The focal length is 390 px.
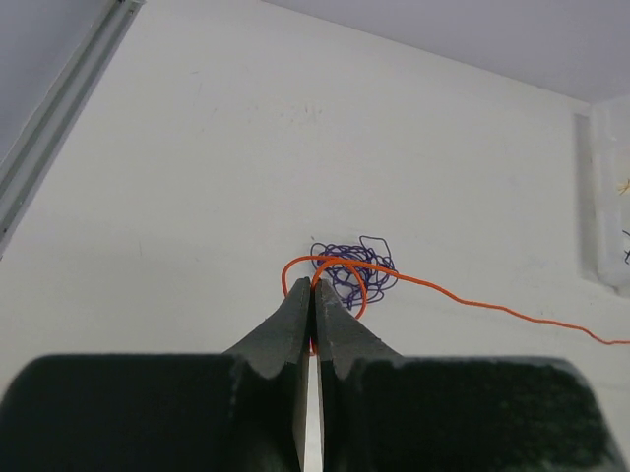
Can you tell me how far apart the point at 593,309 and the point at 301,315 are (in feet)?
1.744

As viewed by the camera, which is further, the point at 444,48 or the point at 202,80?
the point at 444,48

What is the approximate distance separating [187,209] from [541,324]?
0.435 meters

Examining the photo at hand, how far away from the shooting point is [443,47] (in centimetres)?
67.8

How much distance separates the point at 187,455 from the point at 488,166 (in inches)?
24.04

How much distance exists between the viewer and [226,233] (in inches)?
16.46

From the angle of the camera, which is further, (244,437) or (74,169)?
(74,169)

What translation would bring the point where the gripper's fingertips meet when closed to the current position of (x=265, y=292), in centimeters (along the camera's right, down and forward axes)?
(-5.2, 3.5, 24.9)

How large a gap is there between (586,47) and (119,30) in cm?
75.4

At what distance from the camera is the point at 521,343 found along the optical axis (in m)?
0.442

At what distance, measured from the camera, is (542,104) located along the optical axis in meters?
0.672

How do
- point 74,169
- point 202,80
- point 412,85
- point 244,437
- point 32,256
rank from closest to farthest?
point 244,437
point 32,256
point 74,169
point 202,80
point 412,85

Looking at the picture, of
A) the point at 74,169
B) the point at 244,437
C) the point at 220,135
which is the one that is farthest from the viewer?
the point at 220,135

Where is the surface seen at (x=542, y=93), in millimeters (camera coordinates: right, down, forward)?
(406, -267, 688)

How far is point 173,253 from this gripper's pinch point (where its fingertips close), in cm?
28.5

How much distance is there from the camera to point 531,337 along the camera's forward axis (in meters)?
0.449

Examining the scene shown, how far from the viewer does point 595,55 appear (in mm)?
670

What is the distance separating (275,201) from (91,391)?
1.392 feet

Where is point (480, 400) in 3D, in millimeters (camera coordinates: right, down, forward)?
(13, 13, 31)

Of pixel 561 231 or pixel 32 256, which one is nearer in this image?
pixel 32 256

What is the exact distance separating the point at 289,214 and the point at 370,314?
14.4 centimetres

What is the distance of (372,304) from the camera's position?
0.421 metres

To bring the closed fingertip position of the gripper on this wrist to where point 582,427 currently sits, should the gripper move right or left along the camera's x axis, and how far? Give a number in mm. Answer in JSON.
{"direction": "right", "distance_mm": 23}

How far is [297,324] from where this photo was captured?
97mm

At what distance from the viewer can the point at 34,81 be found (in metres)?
0.477

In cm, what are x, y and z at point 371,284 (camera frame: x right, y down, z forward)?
(6.0, 4.7, 42.6)

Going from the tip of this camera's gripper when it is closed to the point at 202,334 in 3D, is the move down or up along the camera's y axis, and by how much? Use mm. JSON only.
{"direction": "down", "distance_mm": 71}
